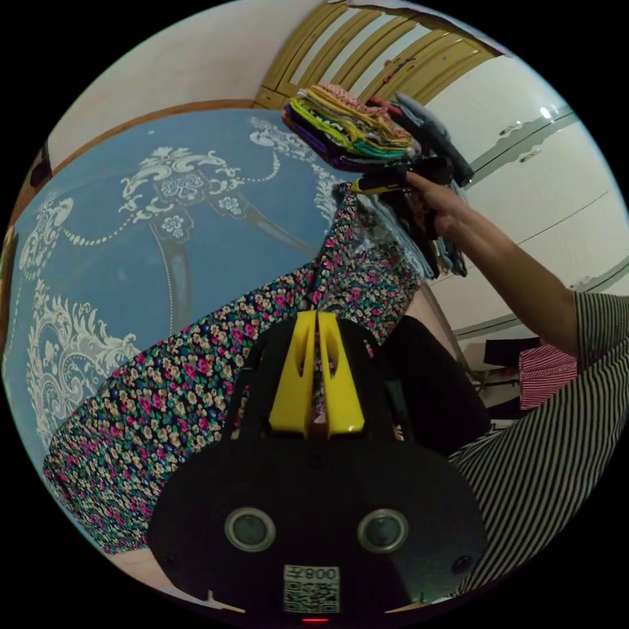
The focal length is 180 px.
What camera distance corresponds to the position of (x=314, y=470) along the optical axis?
0.04 metres
